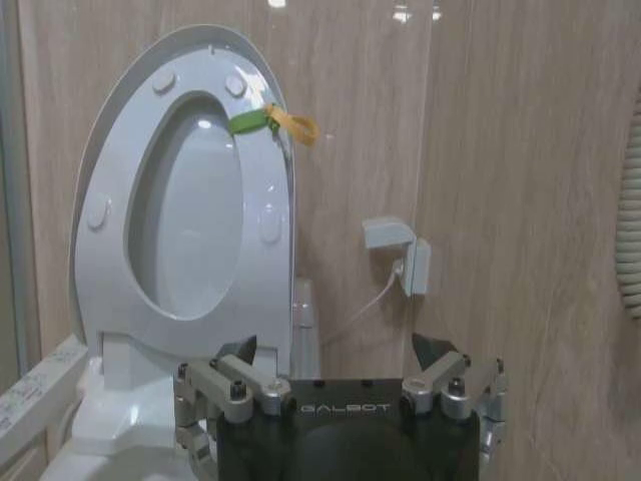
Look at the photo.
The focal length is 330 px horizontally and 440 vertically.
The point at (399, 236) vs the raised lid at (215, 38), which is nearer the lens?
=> raised lid at (215, 38)
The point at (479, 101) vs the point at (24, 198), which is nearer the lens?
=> point at (479, 101)
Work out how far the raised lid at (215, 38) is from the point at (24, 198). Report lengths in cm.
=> 71.6
